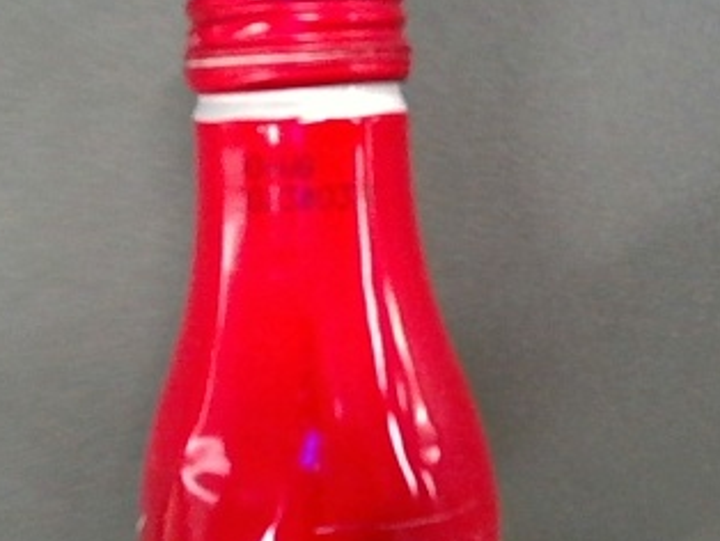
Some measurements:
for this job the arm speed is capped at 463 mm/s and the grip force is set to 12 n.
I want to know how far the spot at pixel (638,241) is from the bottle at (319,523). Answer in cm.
It's about 7.1 cm.

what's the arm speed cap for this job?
463 mm/s

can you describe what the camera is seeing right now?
it's a close-up of a shiny red bottle, with its ridged top at the upper edge of the view and its body running off the bottom. there's some faint dark printing on the neck, and the background is plain grey. the picture is a bit blurry.

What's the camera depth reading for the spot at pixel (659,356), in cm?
14.7 cm from the camera.

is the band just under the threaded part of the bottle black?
no, it's white

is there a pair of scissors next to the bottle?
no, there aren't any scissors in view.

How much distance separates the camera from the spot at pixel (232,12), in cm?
The depth is 11.0 cm.

